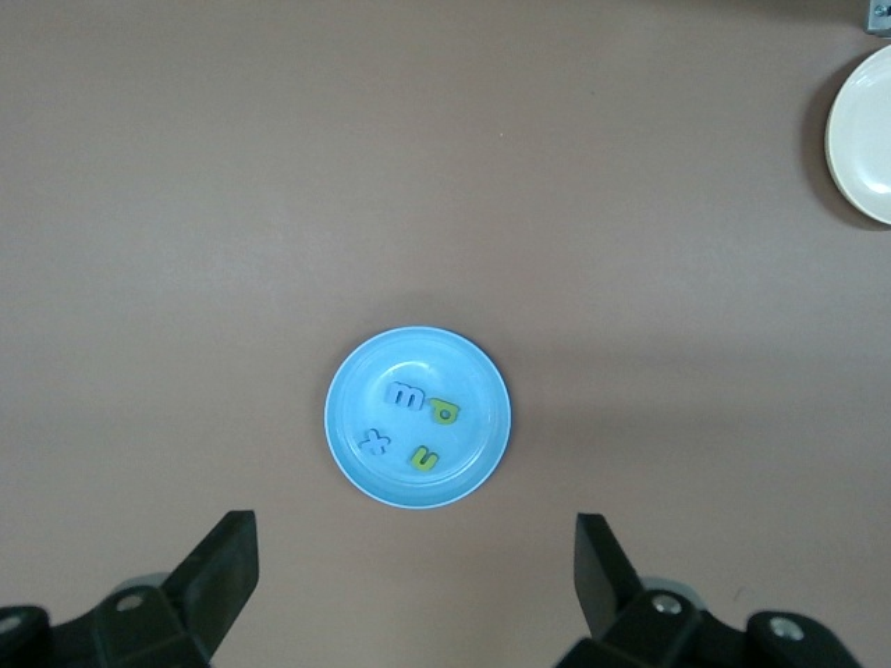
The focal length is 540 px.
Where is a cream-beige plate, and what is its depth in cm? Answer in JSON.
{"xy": [865, 139], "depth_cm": 59.6}
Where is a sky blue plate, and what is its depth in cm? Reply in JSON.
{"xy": [446, 361], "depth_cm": 59.8}
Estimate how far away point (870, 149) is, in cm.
59.7
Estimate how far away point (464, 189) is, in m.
0.591
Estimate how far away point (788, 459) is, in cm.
62.8
